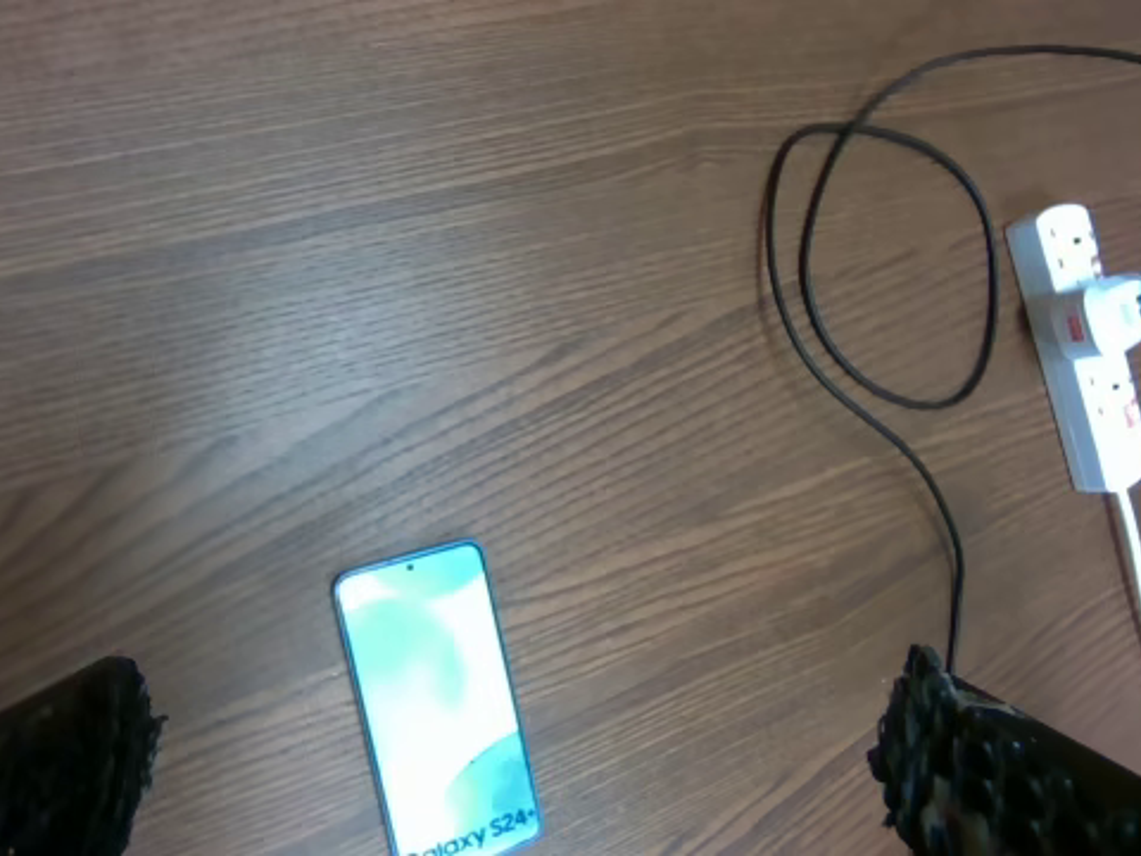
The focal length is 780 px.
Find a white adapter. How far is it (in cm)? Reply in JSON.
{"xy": [1087, 319], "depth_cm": 50.5}
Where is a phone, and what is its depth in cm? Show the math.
Location: (421, 633)
Edge pixels: (365, 723), (511, 690)
Size in pixels = √((511 − 365)² + (723 − 690)²) = 150 px
Physical size ≈ 7.3 cm
Depth = focal length × physical size ÷ size in pixels = 780 × 7.3 ÷ 150 = 38.0 cm
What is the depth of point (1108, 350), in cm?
50.8
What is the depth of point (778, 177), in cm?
47.8
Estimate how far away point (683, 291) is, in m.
0.452
